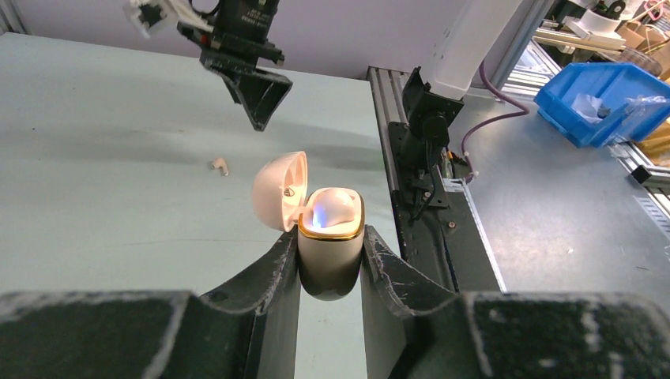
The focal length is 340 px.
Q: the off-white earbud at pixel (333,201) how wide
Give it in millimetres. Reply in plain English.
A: Around 14 millimeters, I'd say.
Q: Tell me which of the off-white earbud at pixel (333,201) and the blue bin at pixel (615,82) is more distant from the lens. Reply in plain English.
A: The blue bin is the more distant one.
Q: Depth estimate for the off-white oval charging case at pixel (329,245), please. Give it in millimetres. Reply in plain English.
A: 108 millimeters from the camera.
